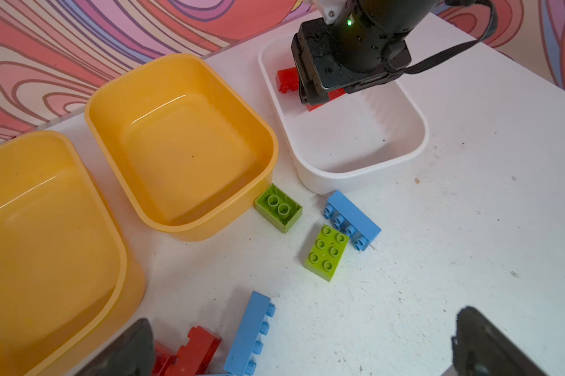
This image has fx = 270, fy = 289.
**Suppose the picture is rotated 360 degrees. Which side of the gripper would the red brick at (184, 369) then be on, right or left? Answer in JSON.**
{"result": "left"}

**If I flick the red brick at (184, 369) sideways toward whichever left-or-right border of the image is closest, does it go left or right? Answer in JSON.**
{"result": "left"}

